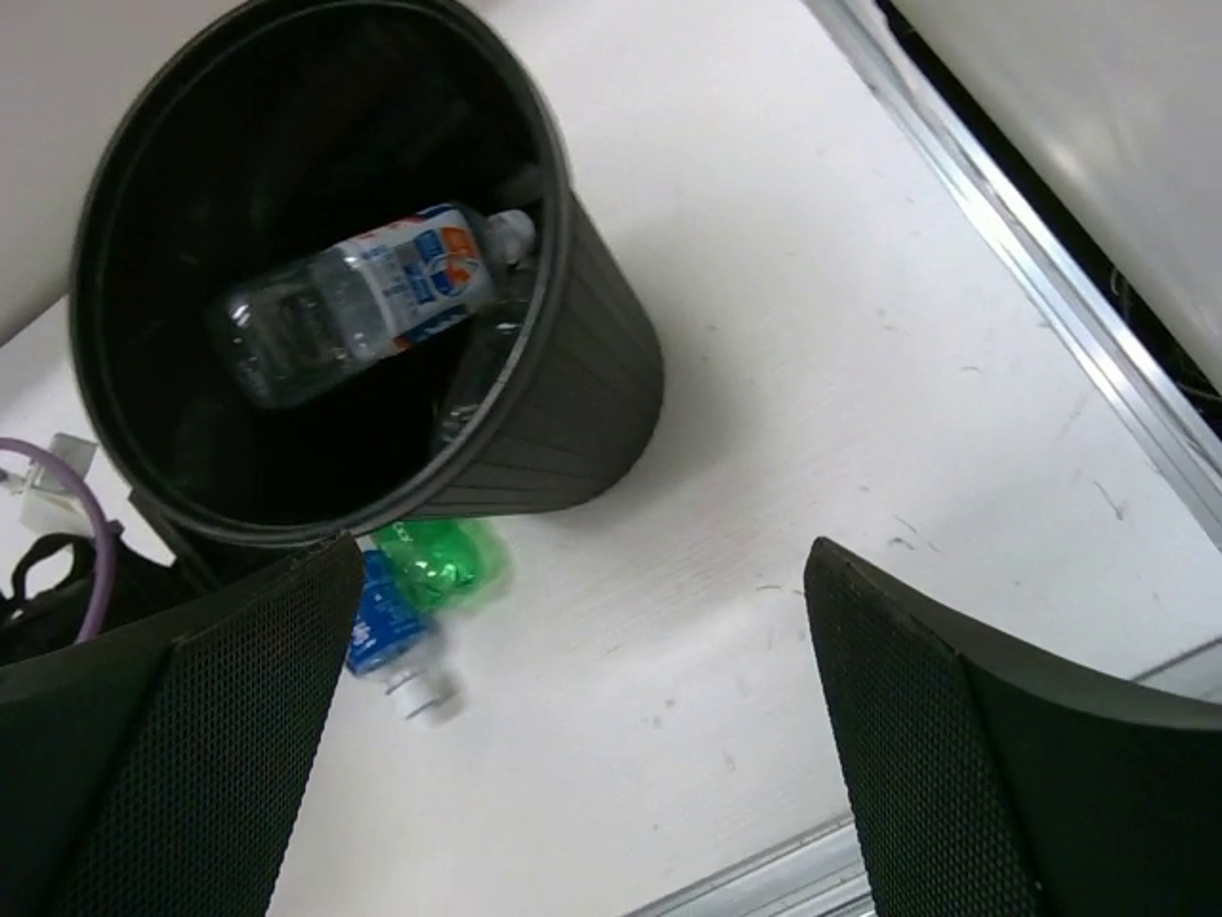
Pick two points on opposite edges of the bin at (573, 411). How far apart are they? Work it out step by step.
Real size ≈ 23.7 cm
Edges: (70, 304), (594, 227)
Size in the image = sqrt((594 - 70)^2 + (304 - 227)^2) = 530 px
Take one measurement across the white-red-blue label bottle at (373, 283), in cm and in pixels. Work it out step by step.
Real size ≈ 6.2 cm
Edges: (353, 237), (404, 351)
Size in the image = sqrt((404 - 353)^2 + (351 - 237)^2) = 125 px
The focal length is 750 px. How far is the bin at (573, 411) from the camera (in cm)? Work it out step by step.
Depth = focal length * real size / size in the image = 750 * 23.7 / 530 = 33.5 cm
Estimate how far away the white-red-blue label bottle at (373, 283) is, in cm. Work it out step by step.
Depth = focal length * real size / size in the image = 750 * 6.2 / 125 = 37.2 cm
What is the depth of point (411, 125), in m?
0.381
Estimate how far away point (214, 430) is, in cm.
36.3
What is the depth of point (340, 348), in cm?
37.8
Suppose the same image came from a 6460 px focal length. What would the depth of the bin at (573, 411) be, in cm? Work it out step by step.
Depth = focal length * real size / size in the image = 6460 * 23.7 / 530 = 288.9 cm
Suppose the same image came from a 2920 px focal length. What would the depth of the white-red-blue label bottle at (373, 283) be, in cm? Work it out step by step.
Depth = focal length * real size / size in the image = 2920 * 6.2 / 125 = 144.8 cm
